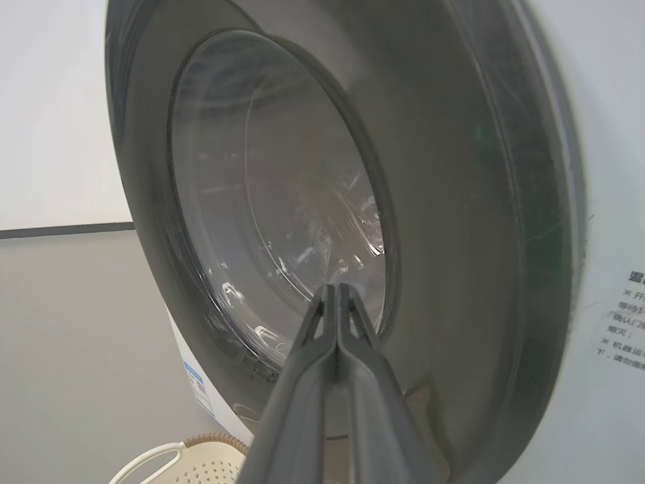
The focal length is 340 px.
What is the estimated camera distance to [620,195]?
0.364 feet

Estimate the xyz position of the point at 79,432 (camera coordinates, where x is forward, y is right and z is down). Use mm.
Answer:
(597, -444, 348)

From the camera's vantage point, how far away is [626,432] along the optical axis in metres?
0.133

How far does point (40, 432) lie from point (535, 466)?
792mm

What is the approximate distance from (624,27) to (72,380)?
0.951 m

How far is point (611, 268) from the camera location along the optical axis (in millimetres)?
119

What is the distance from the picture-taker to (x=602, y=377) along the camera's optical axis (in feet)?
0.435

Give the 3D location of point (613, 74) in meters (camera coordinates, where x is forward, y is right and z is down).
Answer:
(0.102, 0.093, -0.053)

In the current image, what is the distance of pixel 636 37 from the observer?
0.095m

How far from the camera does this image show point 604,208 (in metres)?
0.115

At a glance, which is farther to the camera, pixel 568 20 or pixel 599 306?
pixel 599 306

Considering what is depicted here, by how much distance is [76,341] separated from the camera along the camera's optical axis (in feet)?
2.697

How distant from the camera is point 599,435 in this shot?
0.461 feet

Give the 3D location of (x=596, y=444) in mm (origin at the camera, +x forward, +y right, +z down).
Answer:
(142, 121, 89)

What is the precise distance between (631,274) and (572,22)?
0.089 metres

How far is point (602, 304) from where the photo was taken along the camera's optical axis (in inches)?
4.91

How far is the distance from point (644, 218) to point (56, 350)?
104.8cm

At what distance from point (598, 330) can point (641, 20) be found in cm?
10.8
